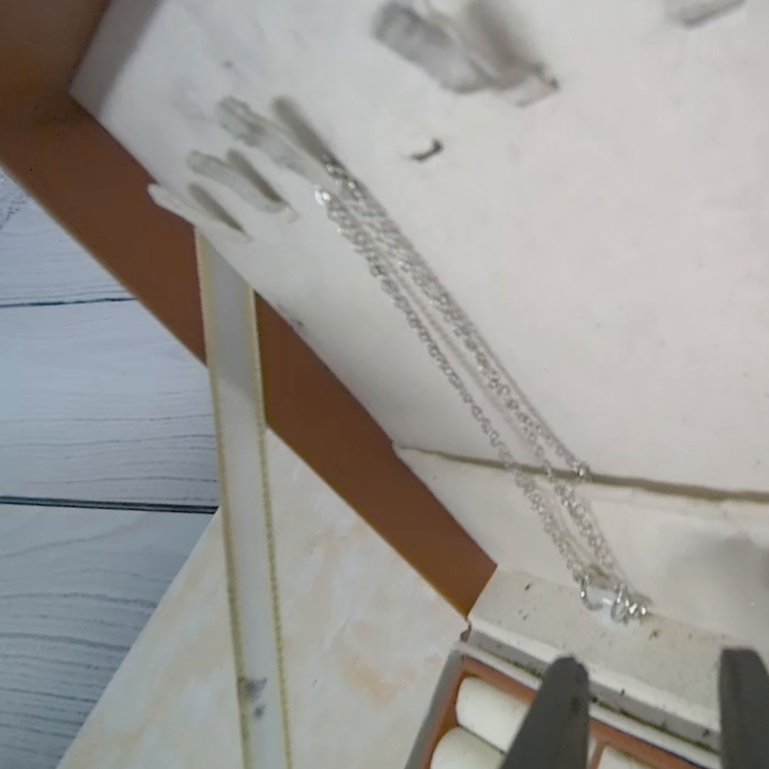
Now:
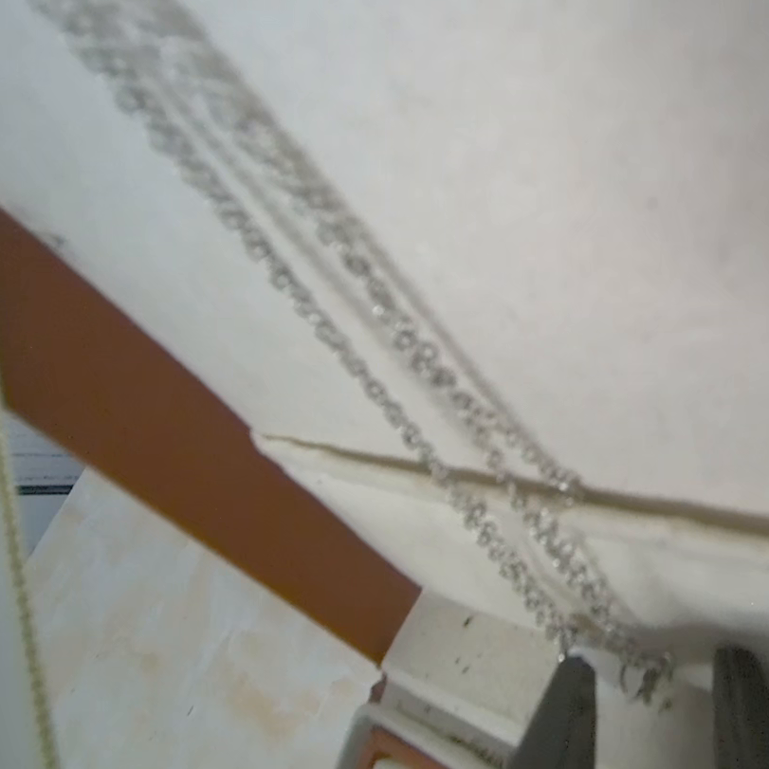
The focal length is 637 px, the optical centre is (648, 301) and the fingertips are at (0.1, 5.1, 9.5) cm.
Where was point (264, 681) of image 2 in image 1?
[372, 659]
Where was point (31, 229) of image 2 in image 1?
[284, 317]
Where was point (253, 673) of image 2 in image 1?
[364, 653]
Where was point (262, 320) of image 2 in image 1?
[414, 372]
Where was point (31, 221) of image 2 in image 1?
[286, 313]
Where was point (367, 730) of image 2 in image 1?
[457, 658]
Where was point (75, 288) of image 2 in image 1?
[302, 350]
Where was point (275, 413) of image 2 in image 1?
[409, 430]
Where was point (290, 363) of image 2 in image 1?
[426, 396]
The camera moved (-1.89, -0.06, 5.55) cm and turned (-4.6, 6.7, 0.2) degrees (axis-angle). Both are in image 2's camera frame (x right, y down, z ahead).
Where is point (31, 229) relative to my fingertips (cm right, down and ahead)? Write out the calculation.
Match in image 1: (284, 317)
Lens distortion: small
Without the rotation = (284, 317) rotated by (4.6, -6.7, -0.2) degrees = (177, 267)
Disparity in x = 177 - 31 = 146 px
Pixels from centre = 177 - 648 = -471 px
Depth = (focal length * move right - pixels from centre * move ahead) / disparity = (637 * (-1.89) - (-471) * 5.55) / 146 = (-1203.93 - (-2614.05)) / 146 = 1410.12 / 146 = 9.7 cm
Right of the camera = (x - centre x) * depth / focal length = (31 - 648) * 9.7 / 637 = -9.4 cm
Down from the camera = (y - centre y) * depth / focal length = (229 - 301) * 9.7 / 637 = -1.1 cm
Offset = (right, down, depth) - fingertips = (-9.4, -1.1, 9.7) - (0.1, 5.1, 9.5) = (-9.5, -6.2, 0.2) cm
If I closed now, would that point be between the fingertips? no
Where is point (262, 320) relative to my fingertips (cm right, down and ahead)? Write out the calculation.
Match in image 1: (414, 372)
Lens distortion: small
Without the rotation = (414, 372) rotated by (4.6, -6.7, -0.2) degrees = (327, 324)
Disparity in x = 327 - 262 = 65 px
Pixels from centre = 327 - 648 = -321 px
Depth = (focal length * move right - pixels from centre * move ahead) / disparity = (637 * (-1.89) - (-321) * 5.55) / 65 = (-1203.93 - (-1781.55)) / 65 = 577.62 / 65 = 8.9 cm
Right of the camera = (x - centre x) * depth / focal length = (262 - 648) * 8.9 / 637 = -5.4 cm
Down from the camera = (y - centre y) * depth / focal length = (320 - 301) * 8.9 / 637 = 0.3 cm
Offset = (right, down, depth) - fingertips = (-5.4, 0.3, 8.9) - (0.1, 5.1, 9.5) = (-5.5, -4.8, -0.6) cm
If I closed now, would that point be between the fingertips? no
